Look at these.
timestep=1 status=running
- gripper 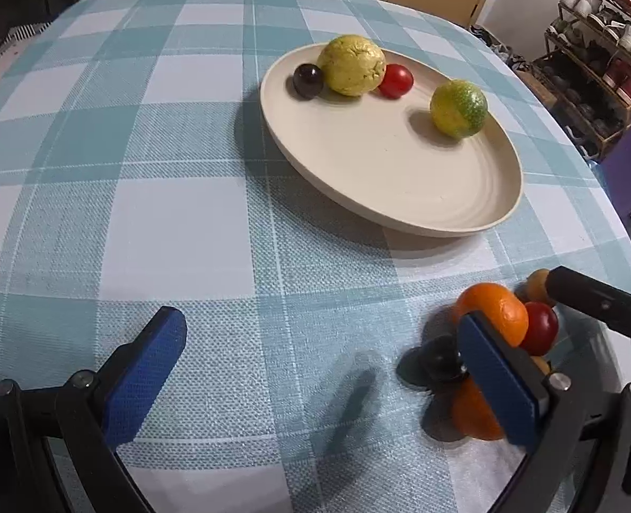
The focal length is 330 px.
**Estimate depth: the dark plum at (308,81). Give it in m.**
0.207 m

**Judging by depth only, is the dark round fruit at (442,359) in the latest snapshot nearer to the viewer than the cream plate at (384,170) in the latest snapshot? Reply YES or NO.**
YES

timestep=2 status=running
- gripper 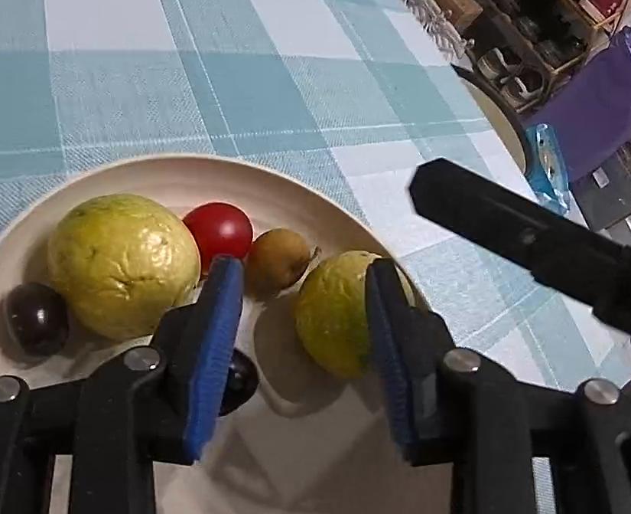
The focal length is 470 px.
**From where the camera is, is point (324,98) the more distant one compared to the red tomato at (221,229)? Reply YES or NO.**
YES

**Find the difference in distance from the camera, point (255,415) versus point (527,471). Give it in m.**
0.120 m

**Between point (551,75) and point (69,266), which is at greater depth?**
point (551,75)

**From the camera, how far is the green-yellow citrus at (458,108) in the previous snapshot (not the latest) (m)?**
0.203 m

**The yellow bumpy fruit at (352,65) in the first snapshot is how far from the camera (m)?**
0.199 m

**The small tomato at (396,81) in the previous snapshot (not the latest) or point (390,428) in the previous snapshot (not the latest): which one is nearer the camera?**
point (390,428) in the previous snapshot (not the latest)

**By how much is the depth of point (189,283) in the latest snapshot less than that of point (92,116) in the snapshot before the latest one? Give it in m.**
0.034 m

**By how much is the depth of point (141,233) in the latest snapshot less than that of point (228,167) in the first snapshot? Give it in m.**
0.048 m

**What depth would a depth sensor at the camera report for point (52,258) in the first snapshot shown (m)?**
0.132 m

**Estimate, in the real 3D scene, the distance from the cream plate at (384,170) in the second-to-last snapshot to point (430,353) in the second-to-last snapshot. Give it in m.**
0.121 m

